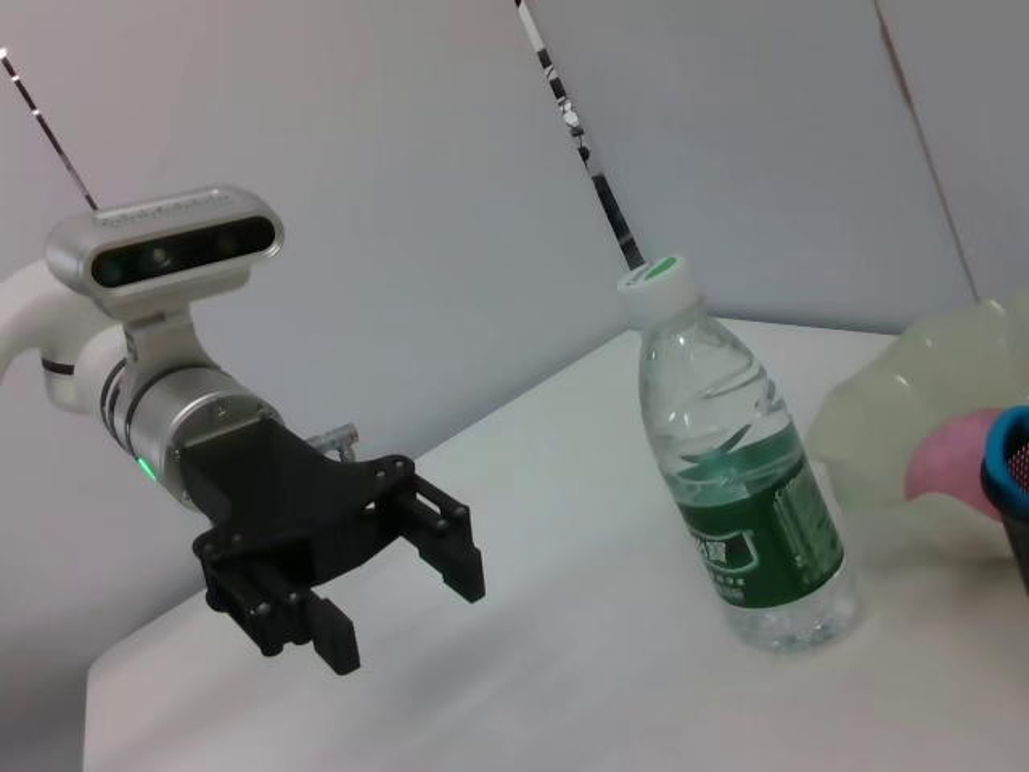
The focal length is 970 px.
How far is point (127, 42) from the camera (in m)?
0.79
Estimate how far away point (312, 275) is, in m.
0.88
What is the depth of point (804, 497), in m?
0.41
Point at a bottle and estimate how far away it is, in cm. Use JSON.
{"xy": [745, 481], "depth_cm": 40.0}
